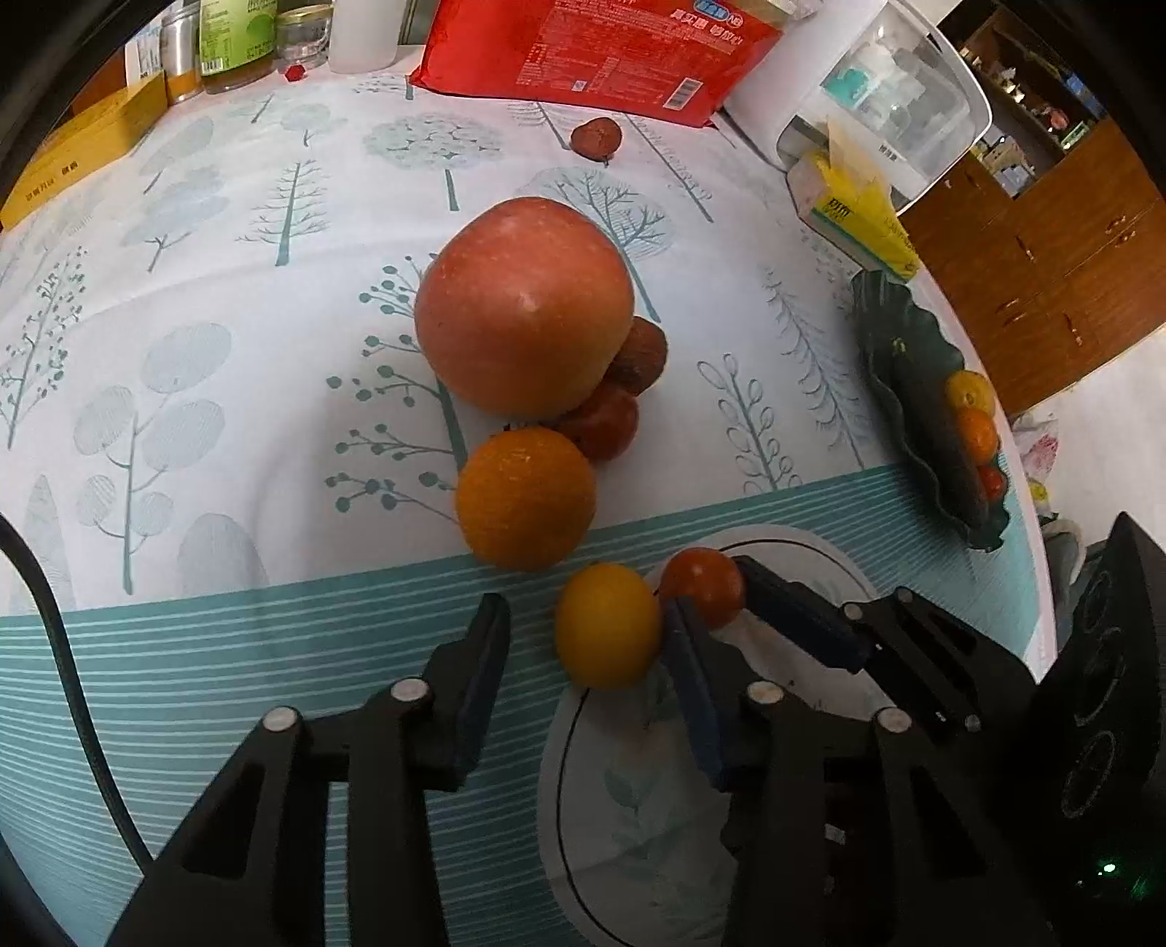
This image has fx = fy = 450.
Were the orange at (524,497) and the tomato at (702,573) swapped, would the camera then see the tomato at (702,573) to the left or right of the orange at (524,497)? left
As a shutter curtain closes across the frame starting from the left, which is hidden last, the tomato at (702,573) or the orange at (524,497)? the tomato
